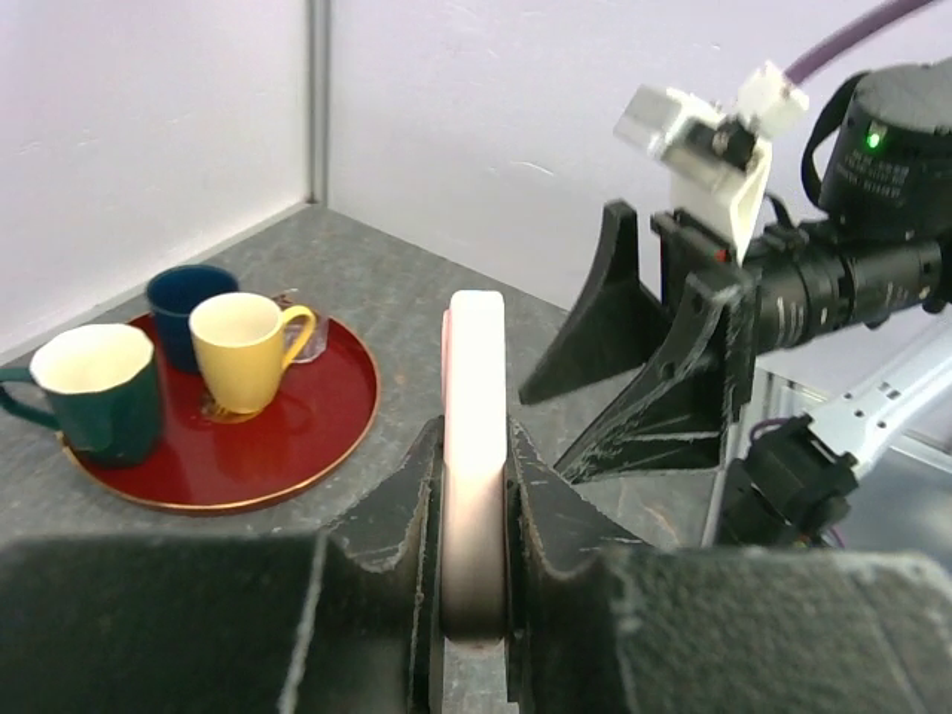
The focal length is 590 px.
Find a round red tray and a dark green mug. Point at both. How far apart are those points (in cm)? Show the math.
Round red tray: pixel (213, 464), depth ≈ 54.3 cm
Dark green mug: pixel (97, 371), depth ≈ 46.0 cm
Gap in the image plane ≈ 10.5 cm
Depth gap = 54.3 - 46.0 = 8.3 cm
Distance = sqrt(gap in the image plane^2 + depth gap^2) = sqrt(10.5^2 + 8.3^2) = 13.4 cm
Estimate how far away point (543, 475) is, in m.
0.10
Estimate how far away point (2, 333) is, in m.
0.61
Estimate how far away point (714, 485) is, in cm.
64.4
